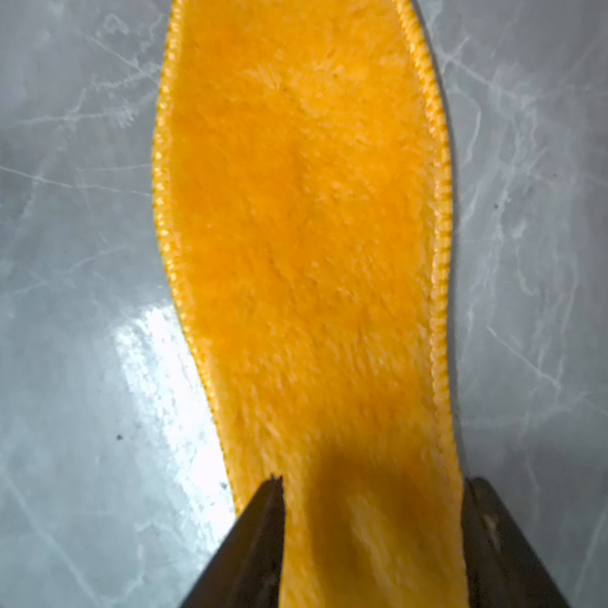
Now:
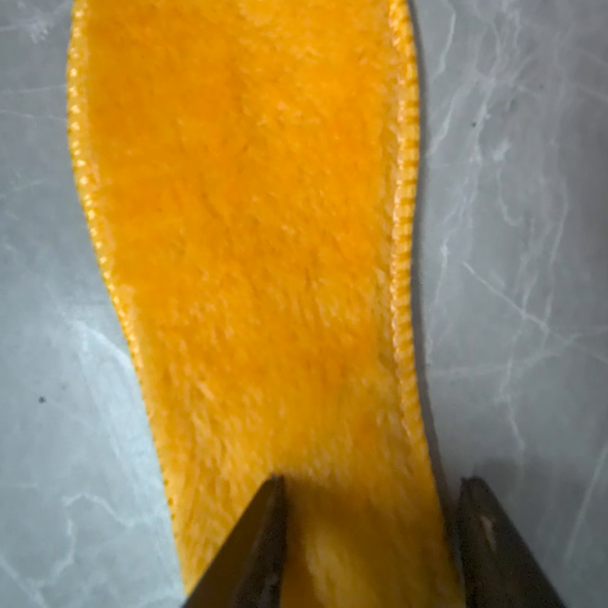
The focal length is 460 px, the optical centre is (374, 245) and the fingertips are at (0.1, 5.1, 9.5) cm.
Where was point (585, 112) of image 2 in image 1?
[593, 198]
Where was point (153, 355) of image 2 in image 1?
[229, 399]
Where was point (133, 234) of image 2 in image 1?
[211, 294]
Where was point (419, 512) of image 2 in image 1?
[456, 538]
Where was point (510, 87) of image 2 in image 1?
[528, 175]
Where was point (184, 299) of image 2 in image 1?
[254, 350]
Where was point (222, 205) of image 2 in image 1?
[287, 270]
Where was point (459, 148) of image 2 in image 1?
[483, 226]
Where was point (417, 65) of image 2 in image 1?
[450, 150]
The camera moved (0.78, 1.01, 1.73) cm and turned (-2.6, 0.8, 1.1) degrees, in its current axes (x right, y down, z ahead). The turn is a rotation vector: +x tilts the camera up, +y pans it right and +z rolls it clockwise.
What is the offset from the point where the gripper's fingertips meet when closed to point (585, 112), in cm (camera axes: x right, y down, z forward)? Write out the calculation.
Match in image 1: (593, 198)
Lens distortion: small, but non-square pixels can throw off triangulation
Estimated depth ~ 10.6 cm
Right of the camera ~ 4.9 cm
Down from the camera ~ -2.9 cm
From the fingertips = (right, down, depth) - fingertips = (4.9, -2.9, 10.6) - (0.1, 5.1, 9.5) = (4.8, -8.0, 1.1) cm
Between the fingers? no
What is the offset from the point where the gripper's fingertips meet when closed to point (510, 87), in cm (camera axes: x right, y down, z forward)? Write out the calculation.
Match in image 1: (528, 175)
Lens distortion: small
With the camera's turn undone = (528, 175) rotated by (2.6, -0.8, -1.1) degrees = (521, 151)
Shift in y = 151 - 87 = 64 px
Pixels from centre = 151 - 245 = -94 px
Depth = (focal length * move down - pixels from centre * move ahead) / shift = (460 * 1.01 - (-94) * 1.73) / 64 = (464.6 - (-162.62)) / 64 = 627.22 / 64 = 9.8 cm
Right of the camera ~ 2.9 cm
Down from the camera ~ -3.2 cm
From the fingertips = (right, down, depth) - fingertips = (2.9, -3.2, 9.8) - (0.1, 5.1, 9.5) = (2.8, -8.3, 0.3) cm
Between the fingers? no
